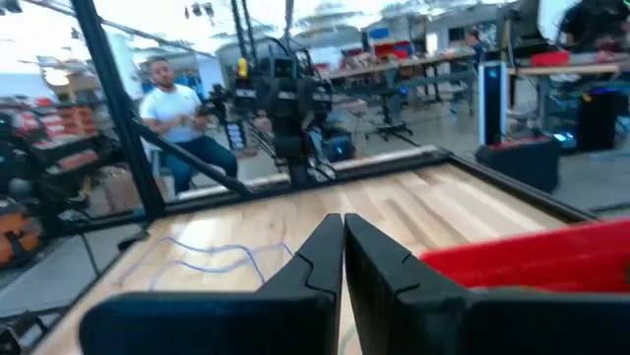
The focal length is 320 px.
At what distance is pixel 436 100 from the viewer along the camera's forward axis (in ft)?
14.190

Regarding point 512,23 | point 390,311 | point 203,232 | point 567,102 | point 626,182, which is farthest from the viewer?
point 512,23

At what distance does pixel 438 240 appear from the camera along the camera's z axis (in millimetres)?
428

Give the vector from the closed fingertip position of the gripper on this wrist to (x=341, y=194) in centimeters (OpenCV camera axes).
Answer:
(4.4, 1.9, 51.3)

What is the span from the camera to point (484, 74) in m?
2.246

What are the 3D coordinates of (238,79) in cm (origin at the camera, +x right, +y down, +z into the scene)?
(-13.3, -17.1, 56.8)

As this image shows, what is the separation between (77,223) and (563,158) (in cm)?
295.7

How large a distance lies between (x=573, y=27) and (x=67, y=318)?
150.32 inches

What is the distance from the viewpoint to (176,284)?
0.444 m

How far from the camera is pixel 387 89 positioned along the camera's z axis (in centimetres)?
398.7

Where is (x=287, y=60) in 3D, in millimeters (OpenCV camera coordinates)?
(-47, -214, 594)

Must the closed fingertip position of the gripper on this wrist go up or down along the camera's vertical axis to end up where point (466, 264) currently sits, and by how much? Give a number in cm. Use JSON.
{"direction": "down", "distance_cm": 5.8}

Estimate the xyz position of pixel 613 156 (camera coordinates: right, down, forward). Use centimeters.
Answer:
(213.1, -13.3, 223.5)

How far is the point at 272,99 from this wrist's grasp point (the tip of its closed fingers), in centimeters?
49.1

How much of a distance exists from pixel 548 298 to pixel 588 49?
3341mm

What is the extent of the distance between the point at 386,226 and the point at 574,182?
2.174m

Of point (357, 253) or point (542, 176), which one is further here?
point (542, 176)

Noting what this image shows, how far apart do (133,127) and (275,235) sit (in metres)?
0.426

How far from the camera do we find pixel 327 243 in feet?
0.261

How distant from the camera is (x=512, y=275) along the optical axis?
27.2 centimetres

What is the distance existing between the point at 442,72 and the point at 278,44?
4.078 metres

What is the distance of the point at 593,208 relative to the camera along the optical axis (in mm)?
1720

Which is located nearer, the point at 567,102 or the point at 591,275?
the point at 591,275

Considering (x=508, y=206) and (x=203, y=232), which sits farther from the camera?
(x=203, y=232)

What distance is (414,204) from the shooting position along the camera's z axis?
53.4 centimetres

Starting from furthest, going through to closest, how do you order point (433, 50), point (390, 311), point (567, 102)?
point (433, 50)
point (567, 102)
point (390, 311)

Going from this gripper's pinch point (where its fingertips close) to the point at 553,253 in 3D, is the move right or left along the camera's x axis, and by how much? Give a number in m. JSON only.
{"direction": "right", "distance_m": 0.195}
